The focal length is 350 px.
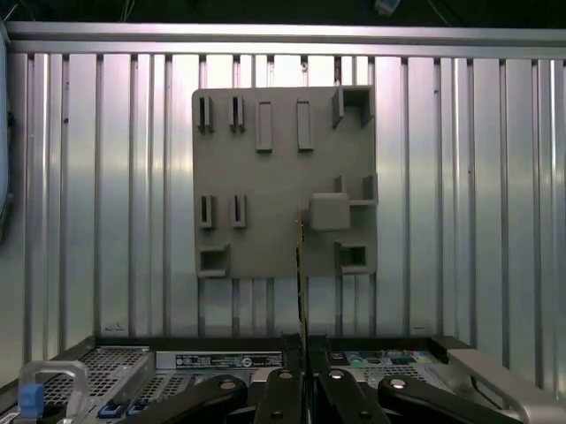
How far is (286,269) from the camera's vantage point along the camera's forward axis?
0.398 metres

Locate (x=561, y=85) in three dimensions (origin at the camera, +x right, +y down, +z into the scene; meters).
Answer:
(0.336, -0.159, 0.418)

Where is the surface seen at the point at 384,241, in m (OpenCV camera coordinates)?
(0.118, 0.029, 0.407)

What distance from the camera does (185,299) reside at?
1.314 ft

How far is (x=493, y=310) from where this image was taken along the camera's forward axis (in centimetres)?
40.7

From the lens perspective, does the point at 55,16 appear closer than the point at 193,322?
No

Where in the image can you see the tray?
[266,177]

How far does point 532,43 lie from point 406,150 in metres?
0.207

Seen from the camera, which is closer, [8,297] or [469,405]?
[469,405]

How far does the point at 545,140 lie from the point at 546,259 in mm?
142

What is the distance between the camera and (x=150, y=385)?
34.0 centimetres

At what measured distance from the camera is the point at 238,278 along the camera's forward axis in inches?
15.62

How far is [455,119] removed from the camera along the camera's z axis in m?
0.416

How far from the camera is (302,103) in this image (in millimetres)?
393

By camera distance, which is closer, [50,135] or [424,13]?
[50,135]

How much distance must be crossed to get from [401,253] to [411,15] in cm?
120.6

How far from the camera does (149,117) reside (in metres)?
0.406

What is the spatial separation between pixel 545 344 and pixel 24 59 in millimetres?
694
